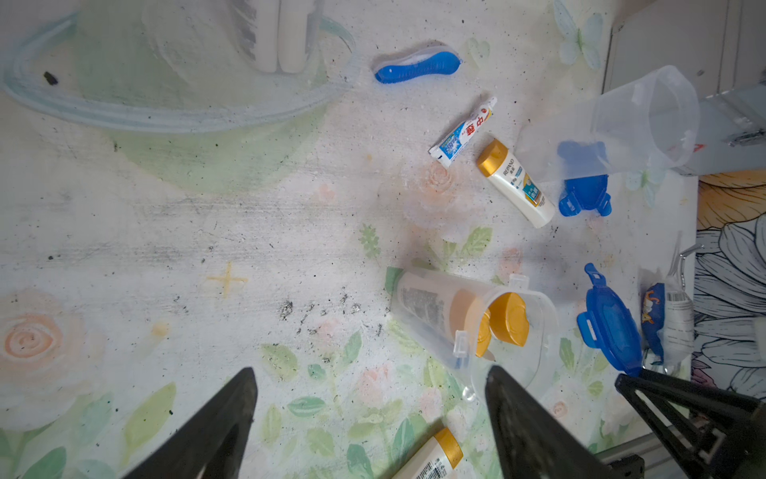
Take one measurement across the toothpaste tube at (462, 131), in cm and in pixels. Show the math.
True size ≈ 10.2 cm
Endpoints: (437, 160), (493, 96)
Size in the image = sqrt((493 - 437)^2 + (160 - 96)^2) = 85 px
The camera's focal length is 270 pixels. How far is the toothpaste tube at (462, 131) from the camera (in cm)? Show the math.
Distance from the camera = focal length * true size / size in the image = 270 * 10.2 / 85 = 32.4 cm
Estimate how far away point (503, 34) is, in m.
0.349
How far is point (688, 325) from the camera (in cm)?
41.7
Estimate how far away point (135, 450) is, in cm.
22.3
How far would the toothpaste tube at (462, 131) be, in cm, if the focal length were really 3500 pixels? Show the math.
Distance from the camera = focal length * true size / size in the image = 3500 * 10.2 / 85 = 420.0 cm
